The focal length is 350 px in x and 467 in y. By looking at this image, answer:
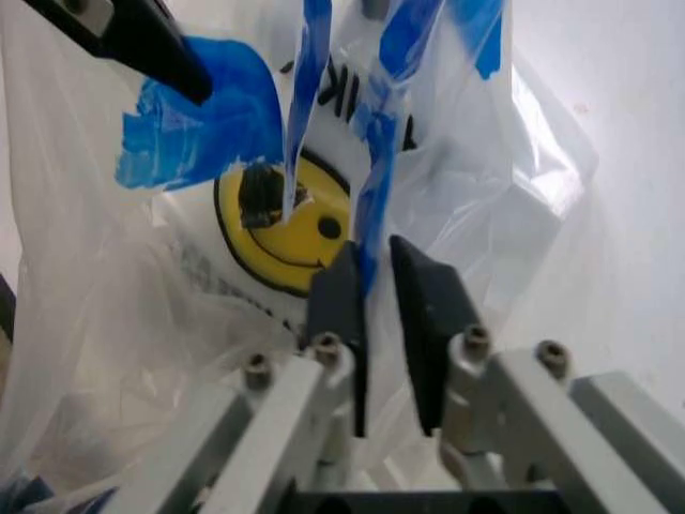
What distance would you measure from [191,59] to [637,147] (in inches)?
9.23

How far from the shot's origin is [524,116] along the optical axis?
0.214 m

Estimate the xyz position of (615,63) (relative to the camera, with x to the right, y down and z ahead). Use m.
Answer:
(0.159, -0.084, 0.196)

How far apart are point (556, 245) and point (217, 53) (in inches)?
8.20

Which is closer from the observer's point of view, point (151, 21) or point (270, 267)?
point (151, 21)

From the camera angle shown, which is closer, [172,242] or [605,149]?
[605,149]

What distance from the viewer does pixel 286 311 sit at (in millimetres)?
286

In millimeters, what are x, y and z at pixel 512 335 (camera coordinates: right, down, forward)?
(116, 38, 231)

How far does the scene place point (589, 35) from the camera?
0.200 meters

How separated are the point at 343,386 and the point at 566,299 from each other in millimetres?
198

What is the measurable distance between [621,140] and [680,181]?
1.29 inches

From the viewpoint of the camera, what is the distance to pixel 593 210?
207mm

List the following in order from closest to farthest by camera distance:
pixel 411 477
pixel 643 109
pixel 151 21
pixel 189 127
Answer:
pixel 151 21
pixel 189 127
pixel 643 109
pixel 411 477

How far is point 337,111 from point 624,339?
8.25 inches

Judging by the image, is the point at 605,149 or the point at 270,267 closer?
the point at 605,149

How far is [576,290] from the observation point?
0.215m

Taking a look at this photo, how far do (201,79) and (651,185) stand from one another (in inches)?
9.39

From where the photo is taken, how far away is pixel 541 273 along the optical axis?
0.729ft

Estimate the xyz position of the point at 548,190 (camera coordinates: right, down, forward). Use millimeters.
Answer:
(130, -32, 214)

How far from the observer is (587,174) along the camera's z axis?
207 mm

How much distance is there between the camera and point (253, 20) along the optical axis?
270 millimetres

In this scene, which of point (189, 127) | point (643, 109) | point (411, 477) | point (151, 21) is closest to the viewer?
point (151, 21)

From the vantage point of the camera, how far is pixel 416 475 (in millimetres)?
269
